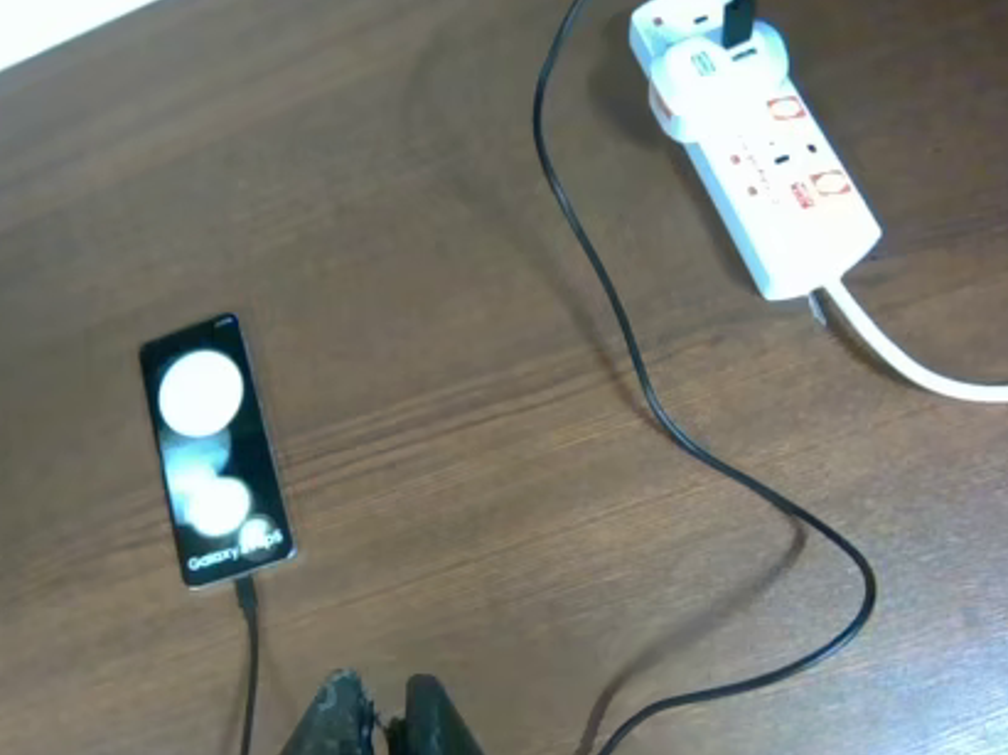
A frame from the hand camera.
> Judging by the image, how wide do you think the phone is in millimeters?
Roughly 69 mm
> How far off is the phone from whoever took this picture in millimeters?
Roughly 500 mm
